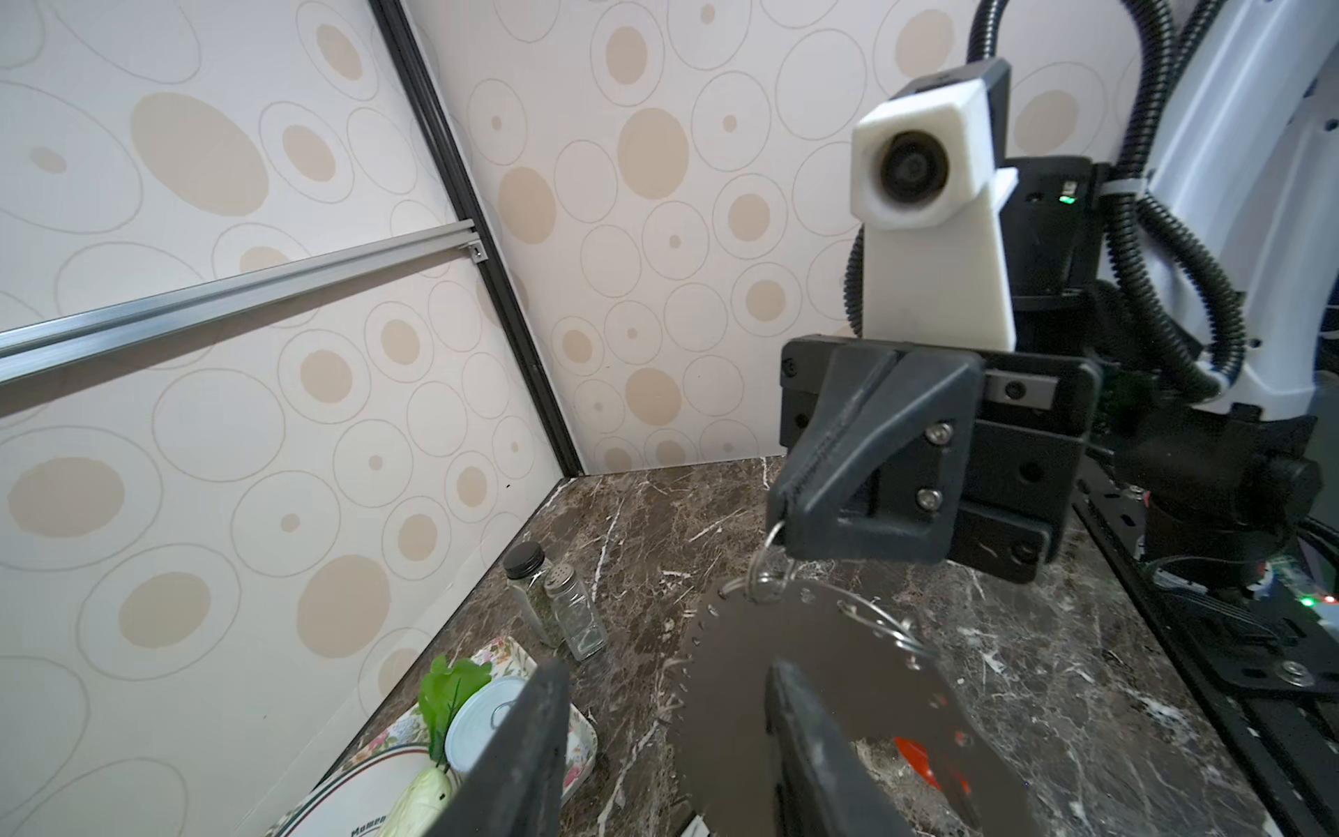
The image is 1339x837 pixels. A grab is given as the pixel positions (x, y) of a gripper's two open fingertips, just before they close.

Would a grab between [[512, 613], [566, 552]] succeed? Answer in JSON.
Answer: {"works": true}

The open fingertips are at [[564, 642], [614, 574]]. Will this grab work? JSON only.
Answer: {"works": false, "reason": "slips"}

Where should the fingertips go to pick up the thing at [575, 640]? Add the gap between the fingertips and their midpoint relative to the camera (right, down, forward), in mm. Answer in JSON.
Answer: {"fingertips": [[505, 601], [586, 569]], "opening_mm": 89, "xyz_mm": [-123, 162, 489]}

